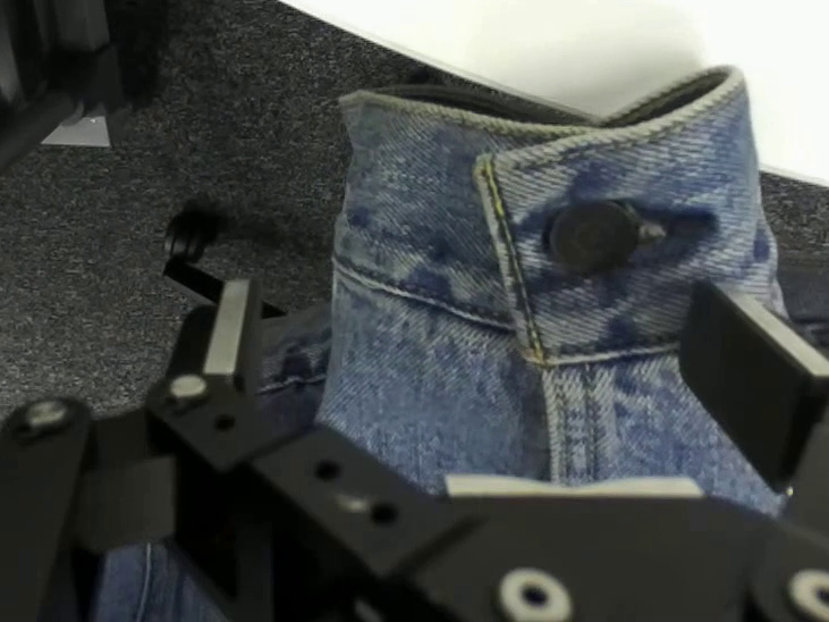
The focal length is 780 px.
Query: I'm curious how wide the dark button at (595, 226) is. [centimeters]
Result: Close to 1.9 cm.
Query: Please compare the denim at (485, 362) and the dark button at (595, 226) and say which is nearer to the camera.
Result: The closer one is the dark button.
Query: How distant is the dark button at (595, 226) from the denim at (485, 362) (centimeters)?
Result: Estimated: 4.8 cm.
